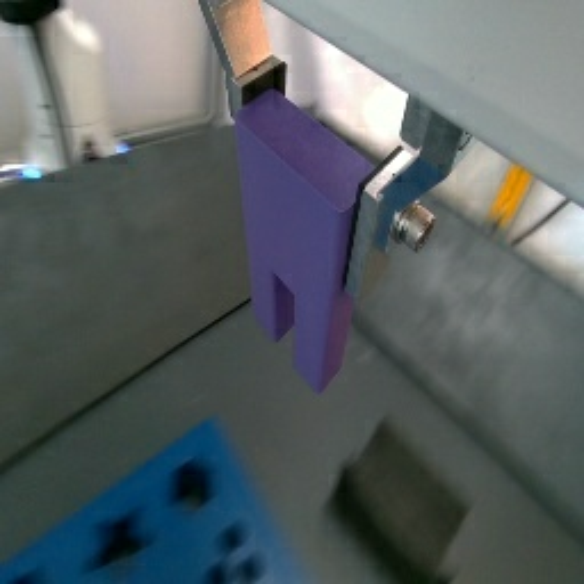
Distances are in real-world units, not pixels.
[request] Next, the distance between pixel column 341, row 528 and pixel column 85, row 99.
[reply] 560 millimeters
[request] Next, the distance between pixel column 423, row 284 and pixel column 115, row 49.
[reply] 724 millimeters
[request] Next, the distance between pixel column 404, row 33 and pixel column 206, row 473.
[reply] 355 millimeters
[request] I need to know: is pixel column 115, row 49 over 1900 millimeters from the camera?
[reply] no
